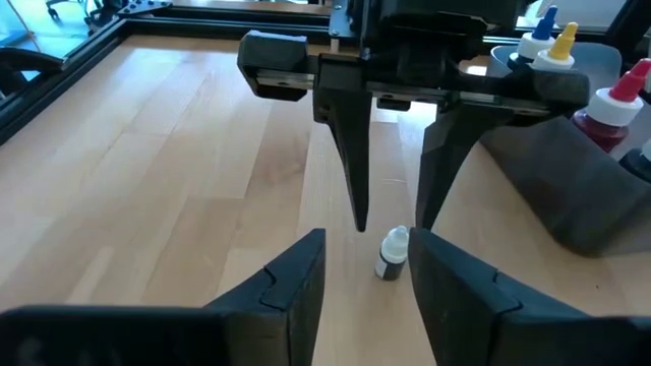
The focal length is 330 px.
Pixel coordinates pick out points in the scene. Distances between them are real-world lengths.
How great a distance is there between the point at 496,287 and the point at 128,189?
0.969 feet

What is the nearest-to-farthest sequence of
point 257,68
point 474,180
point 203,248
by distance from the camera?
point 257,68 → point 203,248 → point 474,180

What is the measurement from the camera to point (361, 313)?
0.213 meters

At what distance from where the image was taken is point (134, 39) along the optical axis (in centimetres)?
48.9

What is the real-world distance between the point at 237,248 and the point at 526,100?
21.2 centimetres

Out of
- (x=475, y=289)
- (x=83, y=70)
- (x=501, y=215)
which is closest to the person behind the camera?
(x=475, y=289)

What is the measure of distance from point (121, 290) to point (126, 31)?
439 millimetres

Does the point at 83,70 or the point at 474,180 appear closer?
the point at 474,180

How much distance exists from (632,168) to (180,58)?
0.496 meters

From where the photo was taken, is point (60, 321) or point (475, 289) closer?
point (60, 321)

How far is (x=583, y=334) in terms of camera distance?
0.039 meters

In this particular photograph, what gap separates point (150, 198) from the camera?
0.893ft

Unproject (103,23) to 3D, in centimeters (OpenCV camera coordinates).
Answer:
(-33.1, -23.9, 47.9)

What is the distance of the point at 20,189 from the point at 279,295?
0.324 meters

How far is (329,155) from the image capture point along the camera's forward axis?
12.73 inches

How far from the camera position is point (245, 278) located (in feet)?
0.744

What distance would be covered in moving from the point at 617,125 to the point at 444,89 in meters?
0.144

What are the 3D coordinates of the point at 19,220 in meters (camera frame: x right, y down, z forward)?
(-0.236, 0.026, 0.249)

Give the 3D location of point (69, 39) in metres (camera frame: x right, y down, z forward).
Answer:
(-0.369, -0.210, 0.465)

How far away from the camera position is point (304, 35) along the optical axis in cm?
49.5

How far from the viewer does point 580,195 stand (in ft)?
0.800

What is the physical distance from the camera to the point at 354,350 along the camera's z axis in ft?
0.646

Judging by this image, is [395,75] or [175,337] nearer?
[175,337]
